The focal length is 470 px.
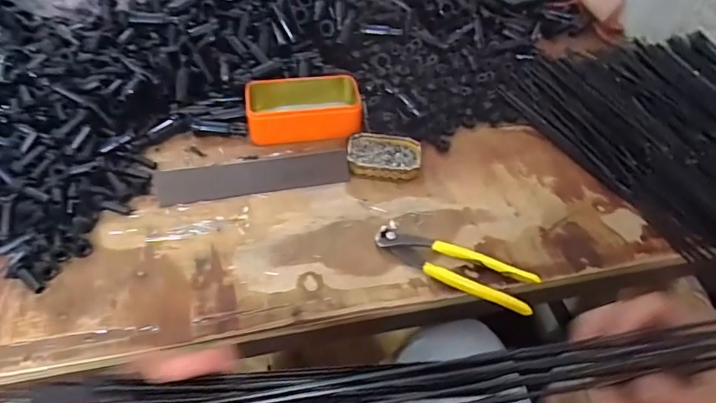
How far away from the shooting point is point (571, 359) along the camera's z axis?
0.839 feet

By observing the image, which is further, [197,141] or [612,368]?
[197,141]

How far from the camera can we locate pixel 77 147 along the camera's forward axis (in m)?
0.526

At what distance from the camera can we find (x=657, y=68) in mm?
640

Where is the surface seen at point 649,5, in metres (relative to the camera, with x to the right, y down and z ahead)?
(0.460, -0.309, 0.737)

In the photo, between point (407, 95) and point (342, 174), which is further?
point (407, 95)

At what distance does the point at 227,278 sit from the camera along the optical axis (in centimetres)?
46.2

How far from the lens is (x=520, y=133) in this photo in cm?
62.5

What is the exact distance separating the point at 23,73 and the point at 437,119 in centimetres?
51.8

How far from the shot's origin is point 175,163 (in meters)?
0.568

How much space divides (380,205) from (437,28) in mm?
363

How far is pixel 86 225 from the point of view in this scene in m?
0.485

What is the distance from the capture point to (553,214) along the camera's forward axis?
1.738 ft

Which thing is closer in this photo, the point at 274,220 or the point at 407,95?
the point at 274,220

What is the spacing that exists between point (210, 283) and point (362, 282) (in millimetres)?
150

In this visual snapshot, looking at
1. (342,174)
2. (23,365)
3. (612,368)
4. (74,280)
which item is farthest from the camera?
(342,174)

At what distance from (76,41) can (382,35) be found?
0.422 metres

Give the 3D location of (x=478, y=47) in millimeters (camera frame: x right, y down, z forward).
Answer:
(180, -230, 699)

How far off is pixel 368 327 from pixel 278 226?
0.696 metres

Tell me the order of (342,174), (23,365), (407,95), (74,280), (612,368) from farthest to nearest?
(407,95) > (342,174) > (74,280) > (23,365) > (612,368)

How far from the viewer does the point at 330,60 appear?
71.6 cm

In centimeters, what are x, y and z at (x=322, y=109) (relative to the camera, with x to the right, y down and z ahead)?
(-4.5, -11.7, 59.4)

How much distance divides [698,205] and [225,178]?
0.534m
